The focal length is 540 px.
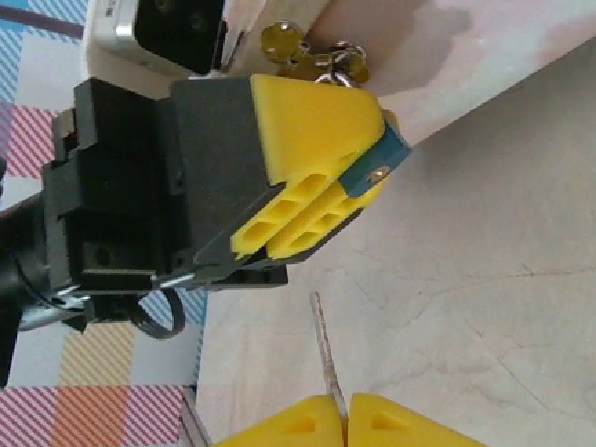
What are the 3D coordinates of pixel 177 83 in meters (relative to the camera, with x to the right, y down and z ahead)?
(-0.039, -0.045, 0.178)

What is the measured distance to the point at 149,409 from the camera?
769 mm

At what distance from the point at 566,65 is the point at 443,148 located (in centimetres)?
7.9

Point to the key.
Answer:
[326,345]

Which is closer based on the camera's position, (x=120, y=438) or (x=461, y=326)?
(x=461, y=326)

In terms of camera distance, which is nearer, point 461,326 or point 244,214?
point 244,214

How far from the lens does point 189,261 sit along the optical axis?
170 millimetres

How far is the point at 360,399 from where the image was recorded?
0.288ft

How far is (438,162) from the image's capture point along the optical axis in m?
0.277

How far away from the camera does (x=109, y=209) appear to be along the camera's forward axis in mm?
171

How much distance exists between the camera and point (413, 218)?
0.963 feet

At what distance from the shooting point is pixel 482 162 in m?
0.246

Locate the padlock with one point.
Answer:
[386, 149]

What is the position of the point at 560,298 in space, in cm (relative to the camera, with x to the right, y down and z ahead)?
(9.8, 2.8, 19.5)

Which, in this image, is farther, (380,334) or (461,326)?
(380,334)

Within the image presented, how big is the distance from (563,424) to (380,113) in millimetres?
129

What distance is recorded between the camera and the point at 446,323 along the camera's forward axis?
256 millimetres

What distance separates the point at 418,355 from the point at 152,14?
0.198 m

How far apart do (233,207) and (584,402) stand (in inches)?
5.40
